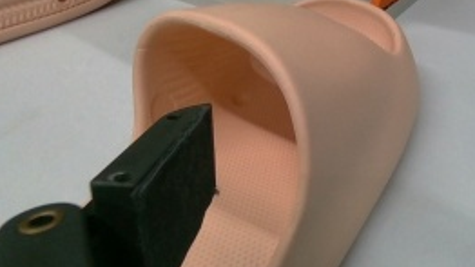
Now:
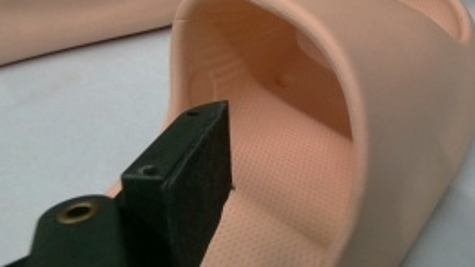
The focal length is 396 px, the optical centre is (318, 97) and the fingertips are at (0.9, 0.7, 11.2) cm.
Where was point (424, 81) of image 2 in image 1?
[359, 87]
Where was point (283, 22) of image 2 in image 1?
[236, 47]
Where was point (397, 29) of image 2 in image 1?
[333, 44]
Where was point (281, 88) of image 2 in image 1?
[238, 106]
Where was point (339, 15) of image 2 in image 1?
[282, 37]
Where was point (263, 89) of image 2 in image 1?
[221, 108]
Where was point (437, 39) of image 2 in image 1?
[372, 53]
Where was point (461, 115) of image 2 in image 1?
[398, 117]
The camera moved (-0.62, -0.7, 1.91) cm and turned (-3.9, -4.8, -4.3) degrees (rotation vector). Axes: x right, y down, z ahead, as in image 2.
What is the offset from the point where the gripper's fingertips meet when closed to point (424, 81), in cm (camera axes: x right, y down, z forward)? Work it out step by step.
In image 1: (359, 87)
Lens distortion: small
With the camera's turn undone = (359, 87) rotated by (3.9, 4.8, 4.3) degrees = (395, 64)
Shift in x = 395 - 424 = -29 px
Pixels from centre = 395 - 318 = 77 px
Depth = (focal length * move right - pixels from centre * move ahead) / shift = (396 * (-0.62) - 77 * 1.91) / (-29) = (-245.52 - 147.07) / (-29) = -392.59 / (-29) = 13.5 cm
Right of the camera = (x - centre x) * depth / focal length = (424 - 318) * 13.5 / 396 = 3.6 cm
Down from the camera = (y - centre y) * depth / focal length = (81 - 97) * 13.5 / 396 = -0.5 cm
From the fingertips = (right, down, depth) - fingertips = (3.6, -0.5, 13.5) - (0.9, 0.7, 11.2) = (2.7, -1.2, 2.3) cm
Between the fingers? no
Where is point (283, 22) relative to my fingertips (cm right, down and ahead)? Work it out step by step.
In image 1: (236, 47)
Lens distortion: small
With the camera's turn undone = (236, 47) rotated by (3.9, 4.8, 4.3) degrees = (274, 15)
Shift in x = 274 - 283 = -9 px, too small to triangulate
Depth: about 18.1 cm
Right of the camera = (x - centre x) * depth / focal length = (283 - 318) * 18.1 / 396 = -1.6 cm
Down from the camera = (y - centre y) * depth / focal length = (22 - 97) * 18.1 / 396 = -3.4 cm
From the fingertips = (right, down, depth) - fingertips = (-1.6, -3.4, 18.1) - (0.9, 0.7, 11.2) = (-2.5, -4.1, 6.9) cm
Between the fingers? no
